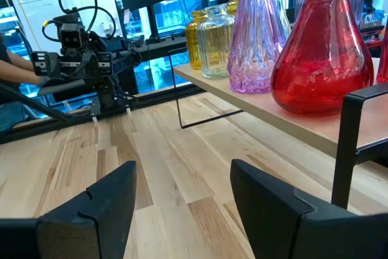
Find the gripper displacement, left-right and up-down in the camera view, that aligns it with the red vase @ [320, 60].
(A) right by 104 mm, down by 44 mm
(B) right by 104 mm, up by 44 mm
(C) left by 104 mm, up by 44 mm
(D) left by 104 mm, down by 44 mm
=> (B) right by 104 mm, up by 44 mm
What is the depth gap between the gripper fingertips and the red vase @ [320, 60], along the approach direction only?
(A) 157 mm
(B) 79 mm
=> (B) 79 mm
